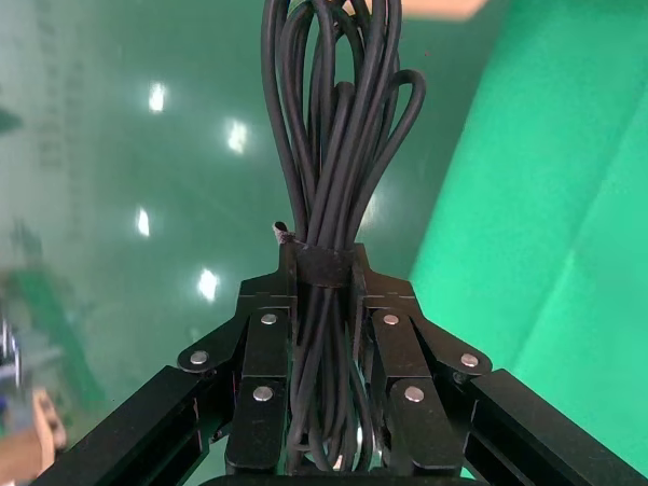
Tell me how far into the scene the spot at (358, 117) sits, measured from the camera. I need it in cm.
13.9
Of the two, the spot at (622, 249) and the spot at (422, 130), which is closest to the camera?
spot at (622, 249)
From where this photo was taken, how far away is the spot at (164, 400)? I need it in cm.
9.3
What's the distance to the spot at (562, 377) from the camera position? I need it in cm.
36.6
